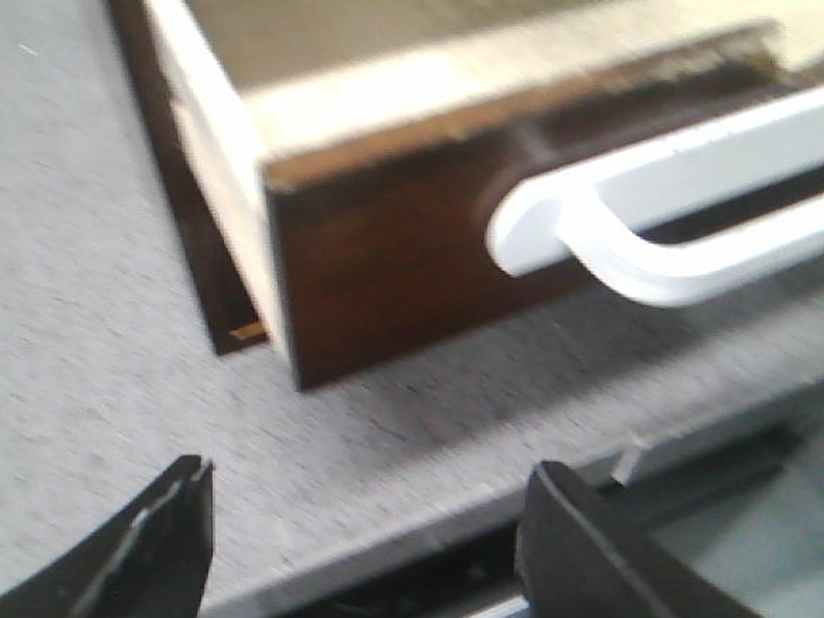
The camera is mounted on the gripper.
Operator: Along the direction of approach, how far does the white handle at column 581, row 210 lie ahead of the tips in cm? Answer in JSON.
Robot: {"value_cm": 7.3}
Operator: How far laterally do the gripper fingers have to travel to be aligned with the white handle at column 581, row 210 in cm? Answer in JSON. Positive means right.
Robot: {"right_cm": 5.3}
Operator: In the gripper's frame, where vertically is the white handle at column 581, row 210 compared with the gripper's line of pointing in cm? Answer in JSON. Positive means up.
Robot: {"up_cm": 3.4}
